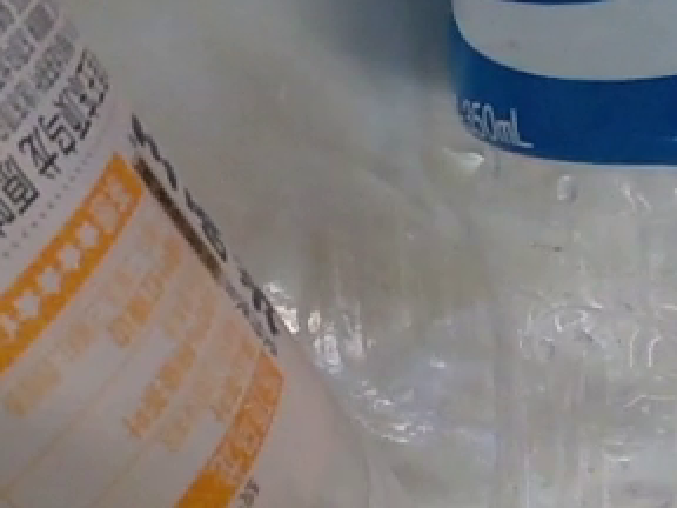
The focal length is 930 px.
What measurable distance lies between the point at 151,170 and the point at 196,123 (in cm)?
4.7

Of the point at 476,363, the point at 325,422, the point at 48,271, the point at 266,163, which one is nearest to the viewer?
the point at 48,271

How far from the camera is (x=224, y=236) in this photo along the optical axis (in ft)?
0.419

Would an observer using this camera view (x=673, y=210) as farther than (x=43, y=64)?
Yes

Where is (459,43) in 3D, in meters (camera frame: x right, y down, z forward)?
(0.013, -0.023, 0.109)

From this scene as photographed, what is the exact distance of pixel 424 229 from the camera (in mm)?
142

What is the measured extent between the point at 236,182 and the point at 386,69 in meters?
0.026

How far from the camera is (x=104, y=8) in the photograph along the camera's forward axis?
11.2cm

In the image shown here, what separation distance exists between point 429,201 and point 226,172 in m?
0.032

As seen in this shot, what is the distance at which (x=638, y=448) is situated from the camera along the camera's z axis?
6.89 inches

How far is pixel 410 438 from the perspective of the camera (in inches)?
5.98

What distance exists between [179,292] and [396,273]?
72 millimetres

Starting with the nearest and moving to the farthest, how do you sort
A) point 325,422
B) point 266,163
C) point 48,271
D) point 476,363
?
point 48,271 → point 325,422 → point 266,163 → point 476,363

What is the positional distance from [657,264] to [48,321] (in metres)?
0.124

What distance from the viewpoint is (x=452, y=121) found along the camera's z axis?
0.139 meters

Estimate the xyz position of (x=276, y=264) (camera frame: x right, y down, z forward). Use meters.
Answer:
(-0.009, 0.002, 0.132)

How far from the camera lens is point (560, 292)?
15.7 cm

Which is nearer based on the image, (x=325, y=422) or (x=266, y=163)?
(x=325, y=422)

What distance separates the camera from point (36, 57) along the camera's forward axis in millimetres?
66

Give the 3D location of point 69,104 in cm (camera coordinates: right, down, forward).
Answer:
(-2.0, -1.1, 6.8)

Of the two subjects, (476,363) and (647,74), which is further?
(476,363)

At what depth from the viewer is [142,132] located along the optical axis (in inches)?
3.10

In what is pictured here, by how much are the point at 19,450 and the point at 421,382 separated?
0.094 meters
